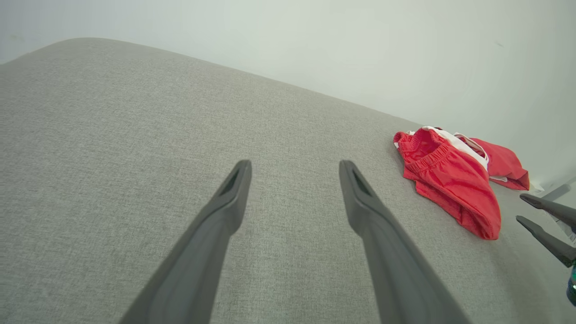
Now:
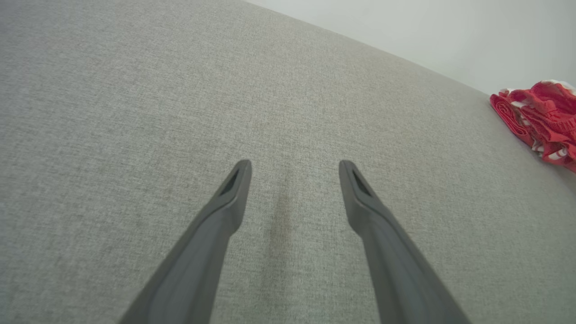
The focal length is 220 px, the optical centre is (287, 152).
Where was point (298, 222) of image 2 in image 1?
[268, 226]
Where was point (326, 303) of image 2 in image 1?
[288, 277]
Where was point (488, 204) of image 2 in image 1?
[415, 211]
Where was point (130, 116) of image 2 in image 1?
[154, 160]
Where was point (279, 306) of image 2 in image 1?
[256, 278]
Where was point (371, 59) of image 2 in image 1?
[327, 109]
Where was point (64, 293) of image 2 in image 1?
[117, 271]
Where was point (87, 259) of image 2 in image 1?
[132, 250]
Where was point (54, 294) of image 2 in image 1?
[111, 272]
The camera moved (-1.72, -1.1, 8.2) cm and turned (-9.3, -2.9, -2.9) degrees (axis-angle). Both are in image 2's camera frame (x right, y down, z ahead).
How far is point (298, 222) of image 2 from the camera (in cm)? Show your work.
Same point in image 1: (268, 226)
Lens distortion: small
Corrected for the turn = (268, 226) rotated by (9.3, 2.9, 2.9) degrees = (277, 187)
Disparity in y = 187 − 222 = -35 px
Pixels from centre = 187 − 152 = 35 px
Depth = (focal length × move down − pixels from centre × move ahead) ÷ disparity = (220 × (-1.1) − 35 × 8.2) ÷ (-35) = (-242 − 287) ÷ (-35) = -529 ÷ (-35) = 15.1 cm
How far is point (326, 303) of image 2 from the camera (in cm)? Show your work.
Same point in image 1: (288, 277)
Lens distortion: small
Corrected for the turn = (288, 277) rotated by (9.3, 2.9, 2.9) degrees = (294, 234)
Disparity in y = 234 − 303 = -69 px
Pixels from centre = 234 − 152 = 82 px
Depth = (focal length × move down − pixels from centre × move ahead) ÷ disparity = (220 × (-1.1) − 82 × 8.2) ÷ (-69) = (-242 − 672.4) ÷ (-69) = -914.4 ÷ (-69) = 13.3 cm
